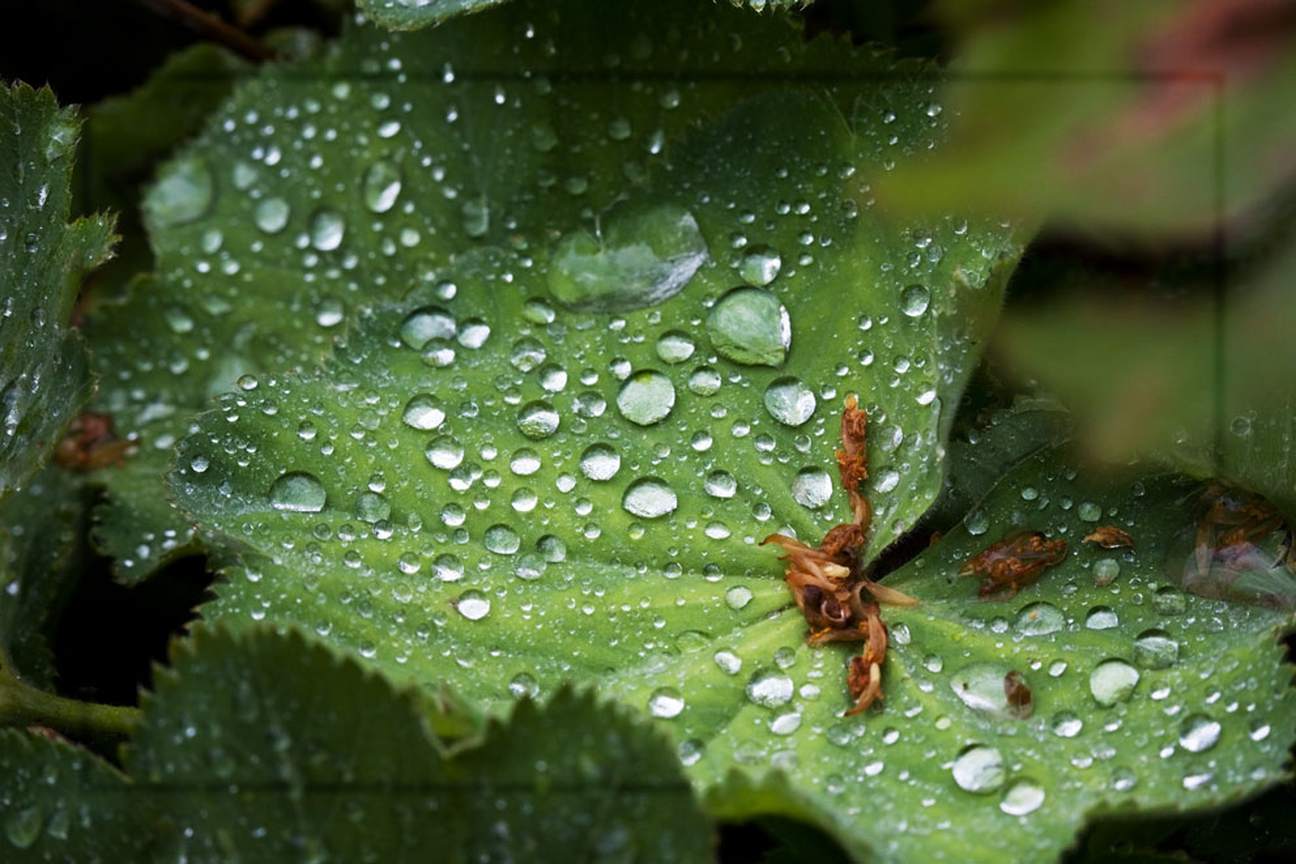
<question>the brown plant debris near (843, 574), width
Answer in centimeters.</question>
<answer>Around 0.9 cm across.</answer>
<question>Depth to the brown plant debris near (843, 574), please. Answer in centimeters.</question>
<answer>Close to 11.5 cm.</answer>
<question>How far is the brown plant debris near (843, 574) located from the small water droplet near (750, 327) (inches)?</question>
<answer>Close to 0.8 in.</answer>
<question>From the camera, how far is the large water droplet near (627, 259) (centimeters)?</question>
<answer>That's 13.1 cm.</answer>
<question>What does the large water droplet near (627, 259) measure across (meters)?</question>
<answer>About 0.007 m.</answer>
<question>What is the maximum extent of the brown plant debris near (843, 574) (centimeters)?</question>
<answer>Roughly 2.0 cm.</answer>
